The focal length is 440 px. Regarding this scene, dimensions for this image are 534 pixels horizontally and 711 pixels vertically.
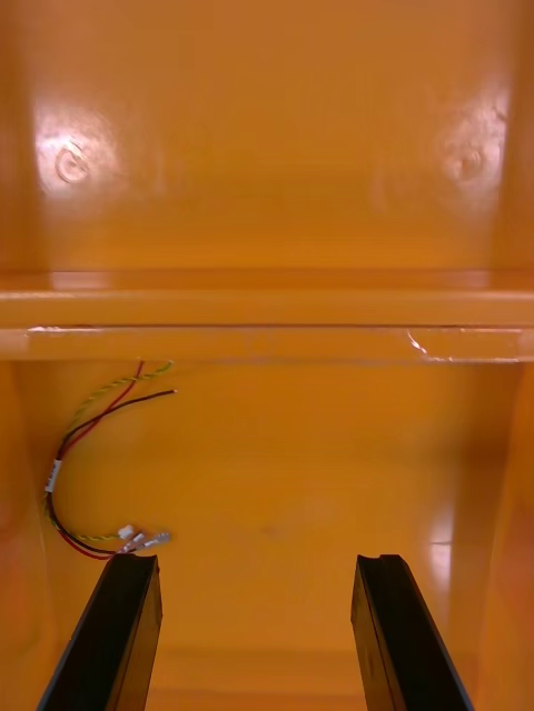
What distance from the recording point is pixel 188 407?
266 millimetres

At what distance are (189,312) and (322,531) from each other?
0.178 m

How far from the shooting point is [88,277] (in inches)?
8.94

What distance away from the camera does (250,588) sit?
11.64 inches

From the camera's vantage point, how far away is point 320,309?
0.614 ft

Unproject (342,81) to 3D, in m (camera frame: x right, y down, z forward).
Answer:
(0.043, -0.140, 0.222)

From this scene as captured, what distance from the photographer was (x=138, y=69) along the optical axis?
0.223m

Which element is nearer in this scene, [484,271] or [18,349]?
[18,349]

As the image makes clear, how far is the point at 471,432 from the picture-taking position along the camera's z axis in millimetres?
266

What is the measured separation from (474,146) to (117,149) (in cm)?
18.9

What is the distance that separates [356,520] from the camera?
0.282 metres

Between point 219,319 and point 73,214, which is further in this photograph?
point 73,214

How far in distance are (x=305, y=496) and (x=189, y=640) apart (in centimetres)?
14.1

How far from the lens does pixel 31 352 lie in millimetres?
195

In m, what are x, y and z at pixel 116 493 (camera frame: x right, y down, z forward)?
(-0.091, 0.089, 0.281)

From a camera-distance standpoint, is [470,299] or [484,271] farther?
[484,271]

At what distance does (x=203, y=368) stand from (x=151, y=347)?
7.0 centimetres

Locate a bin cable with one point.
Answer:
(52, 477)
